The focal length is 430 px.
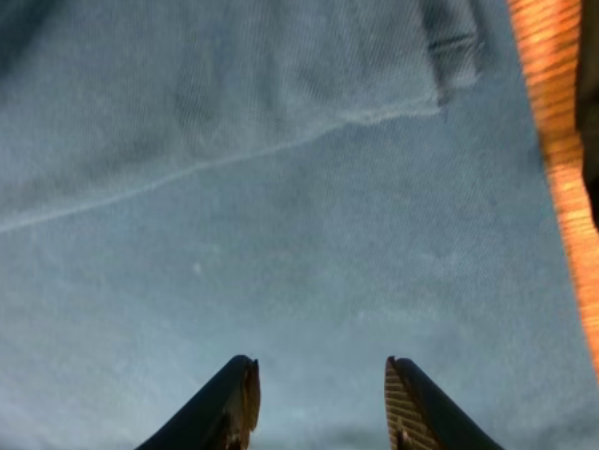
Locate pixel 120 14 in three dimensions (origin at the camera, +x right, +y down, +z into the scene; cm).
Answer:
(-5.8, -6.8, 14.1)

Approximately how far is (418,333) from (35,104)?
0.594ft

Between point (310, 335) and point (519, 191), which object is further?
point (310, 335)

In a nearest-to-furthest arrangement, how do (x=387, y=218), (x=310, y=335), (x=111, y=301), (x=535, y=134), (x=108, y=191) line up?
(x=535, y=134) → (x=387, y=218) → (x=108, y=191) → (x=310, y=335) → (x=111, y=301)

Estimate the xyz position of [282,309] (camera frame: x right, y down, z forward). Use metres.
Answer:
(-0.008, 0.039, 0.201)

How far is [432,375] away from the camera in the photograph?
0.202 m

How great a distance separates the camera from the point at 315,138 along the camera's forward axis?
0.148 metres

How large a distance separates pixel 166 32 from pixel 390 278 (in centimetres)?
12.1

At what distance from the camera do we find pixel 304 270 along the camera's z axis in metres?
0.184

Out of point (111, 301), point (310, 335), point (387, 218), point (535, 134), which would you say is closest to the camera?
point (535, 134)

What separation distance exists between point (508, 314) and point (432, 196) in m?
0.063

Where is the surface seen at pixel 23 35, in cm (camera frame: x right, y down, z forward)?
(-9.7, -6.6, 15.4)

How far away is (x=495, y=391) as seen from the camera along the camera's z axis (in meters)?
0.198

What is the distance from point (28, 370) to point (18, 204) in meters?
0.145

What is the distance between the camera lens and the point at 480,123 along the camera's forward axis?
132 mm

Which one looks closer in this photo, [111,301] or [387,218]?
[387,218]

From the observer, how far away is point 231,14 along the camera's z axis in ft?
0.434

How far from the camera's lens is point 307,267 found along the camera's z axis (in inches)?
7.20

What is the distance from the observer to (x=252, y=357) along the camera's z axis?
0.743ft

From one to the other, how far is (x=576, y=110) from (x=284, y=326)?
0.148 meters

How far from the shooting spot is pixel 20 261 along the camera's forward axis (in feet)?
0.748

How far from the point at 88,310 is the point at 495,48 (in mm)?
227

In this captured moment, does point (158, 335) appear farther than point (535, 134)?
Yes
